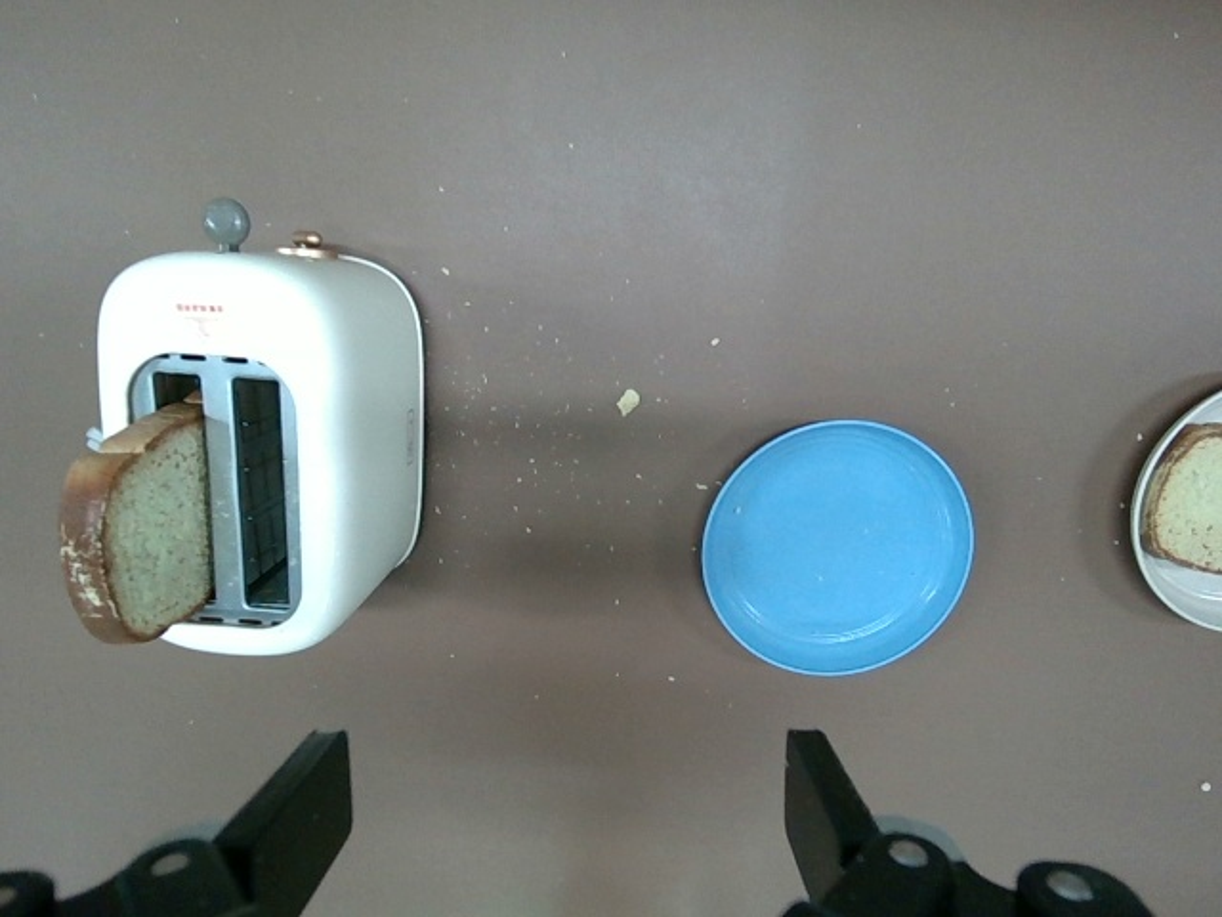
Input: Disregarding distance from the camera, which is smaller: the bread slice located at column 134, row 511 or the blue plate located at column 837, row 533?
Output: the bread slice
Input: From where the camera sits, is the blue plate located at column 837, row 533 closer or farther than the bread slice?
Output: farther
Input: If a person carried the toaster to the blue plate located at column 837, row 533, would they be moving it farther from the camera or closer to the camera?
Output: farther
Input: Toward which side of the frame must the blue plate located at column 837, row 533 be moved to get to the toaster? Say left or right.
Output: left
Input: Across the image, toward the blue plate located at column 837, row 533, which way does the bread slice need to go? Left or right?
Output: right
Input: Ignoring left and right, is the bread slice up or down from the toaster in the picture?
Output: down
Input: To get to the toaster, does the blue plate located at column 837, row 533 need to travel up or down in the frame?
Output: up
